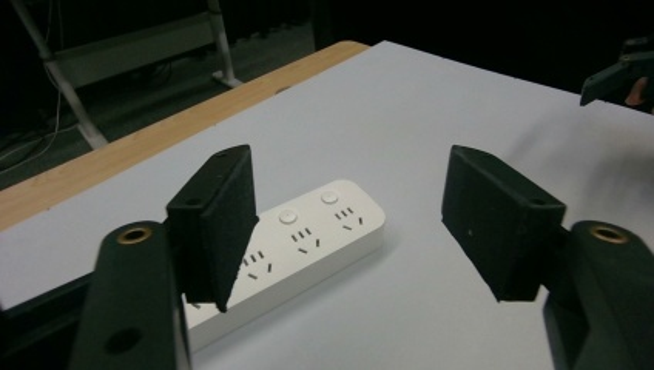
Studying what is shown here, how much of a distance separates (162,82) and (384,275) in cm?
228.9

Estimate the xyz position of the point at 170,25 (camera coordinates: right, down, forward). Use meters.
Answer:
(-0.807, -0.824, 1.711)

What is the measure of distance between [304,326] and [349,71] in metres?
0.448

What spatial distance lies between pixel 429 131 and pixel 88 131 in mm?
1605

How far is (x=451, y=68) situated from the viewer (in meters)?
0.586

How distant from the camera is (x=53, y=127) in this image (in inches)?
67.69

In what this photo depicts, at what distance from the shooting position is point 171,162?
39.2 cm

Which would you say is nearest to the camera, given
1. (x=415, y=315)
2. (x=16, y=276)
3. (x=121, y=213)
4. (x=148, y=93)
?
(x=415, y=315)

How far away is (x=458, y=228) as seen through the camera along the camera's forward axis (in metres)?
0.104

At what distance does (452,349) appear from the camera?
23.7 centimetres

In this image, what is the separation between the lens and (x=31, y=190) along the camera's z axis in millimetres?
378

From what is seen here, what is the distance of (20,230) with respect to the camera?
317mm

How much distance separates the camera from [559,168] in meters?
0.382

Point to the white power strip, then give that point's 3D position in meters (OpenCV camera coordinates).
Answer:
[309,244], at (-0.014, 0.047, 0.267)

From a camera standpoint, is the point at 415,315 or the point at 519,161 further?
the point at 519,161

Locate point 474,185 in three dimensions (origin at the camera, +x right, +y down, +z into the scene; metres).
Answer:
(0.042, 0.000, 0.094)

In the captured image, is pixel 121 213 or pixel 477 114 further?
pixel 477 114

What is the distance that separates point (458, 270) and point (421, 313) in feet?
0.180

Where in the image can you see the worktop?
[463, 99]
